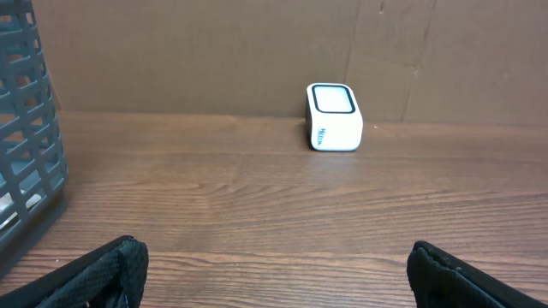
Input: In the camera view, which side of the white barcode scanner, right or left, faces toward the gripper?
Output: Left.
Input: Do you disagree or agree: the gripper isn't to the left of the white barcode scanner in the wrist camera image.
Output: Disagree.
